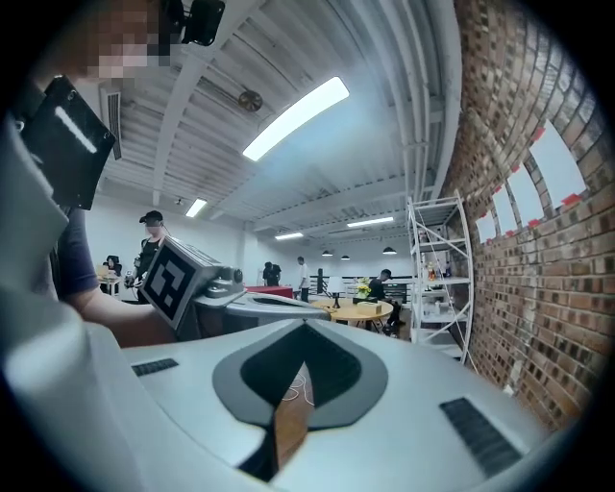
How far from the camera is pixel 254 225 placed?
490.8 cm

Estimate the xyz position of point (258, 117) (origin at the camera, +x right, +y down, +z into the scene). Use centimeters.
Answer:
(-59.5, -158.8, 141.7)

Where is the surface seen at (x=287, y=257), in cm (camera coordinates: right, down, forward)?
(-63.3, 41.6, 482.0)

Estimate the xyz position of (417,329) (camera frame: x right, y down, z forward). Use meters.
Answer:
(1.158, 0.883, 1.166)

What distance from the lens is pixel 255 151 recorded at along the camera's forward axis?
4.265 feet

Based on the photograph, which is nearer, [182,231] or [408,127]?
[408,127]

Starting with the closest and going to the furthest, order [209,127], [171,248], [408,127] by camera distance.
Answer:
[171,248] < [408,127] < [209,127]

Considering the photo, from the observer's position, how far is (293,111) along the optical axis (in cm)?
89.7

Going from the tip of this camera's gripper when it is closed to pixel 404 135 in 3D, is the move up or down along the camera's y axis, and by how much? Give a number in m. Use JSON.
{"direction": "up", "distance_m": 1.241}

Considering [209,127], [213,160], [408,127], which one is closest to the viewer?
[408,127]

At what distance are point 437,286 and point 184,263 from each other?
3.292 m

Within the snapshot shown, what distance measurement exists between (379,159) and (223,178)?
2948 mm

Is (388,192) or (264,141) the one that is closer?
(264,141)

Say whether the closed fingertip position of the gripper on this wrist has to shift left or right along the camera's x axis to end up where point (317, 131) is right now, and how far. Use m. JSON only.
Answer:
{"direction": "right", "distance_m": 0.154}

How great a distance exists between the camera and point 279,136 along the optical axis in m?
1.141

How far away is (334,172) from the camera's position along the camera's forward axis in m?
2.500

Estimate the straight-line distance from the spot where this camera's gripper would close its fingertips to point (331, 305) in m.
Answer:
1.681

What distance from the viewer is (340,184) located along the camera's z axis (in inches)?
112.60

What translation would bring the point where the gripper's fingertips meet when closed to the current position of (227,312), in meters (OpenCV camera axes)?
(-0.062, 0.006, 0.003)

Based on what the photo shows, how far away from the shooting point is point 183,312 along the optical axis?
0.091 metres

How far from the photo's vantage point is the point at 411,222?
6.006ft

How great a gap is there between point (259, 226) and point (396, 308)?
443.6cm

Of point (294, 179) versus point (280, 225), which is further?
point (280, 225)

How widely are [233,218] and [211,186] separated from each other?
1814 millimetres

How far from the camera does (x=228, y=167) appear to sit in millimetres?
2290

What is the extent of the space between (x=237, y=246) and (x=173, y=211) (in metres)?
2.214

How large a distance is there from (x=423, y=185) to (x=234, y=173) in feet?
11.290
